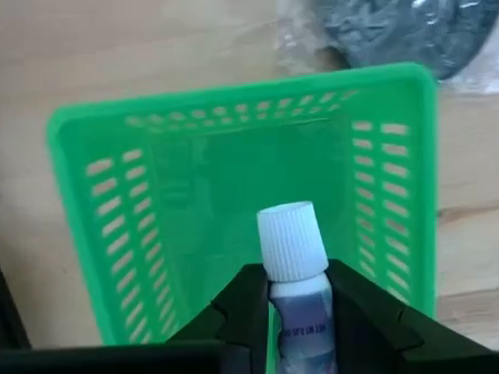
side offset from the fingertips to the green tray at (175, 162) ... Left 0.051 metres.
gripper advance needed to reach the green tray at (175, 162) ... 0.072 metres.
Image vertical correction to aim the fingers at the green tray at (175, 162) ... Up.
